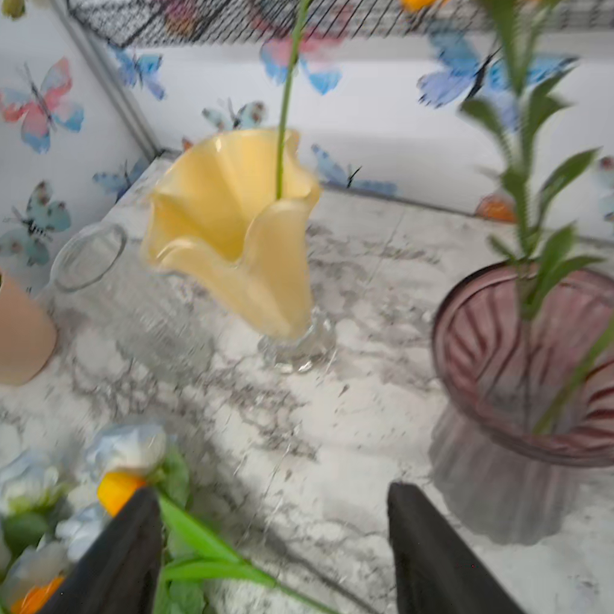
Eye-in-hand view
Q: From the camera's perspective, if the gripper moves sideways to knock the leaf located at (191, 529) aside, is the gripper side farthest from the leaf located at (191, 529) its left or right?
A: Right.
Q: Does a leftward nudge carry the leaf located at (191, 529) away from the centre or toward the centre of the image?
A: Away from the centre.
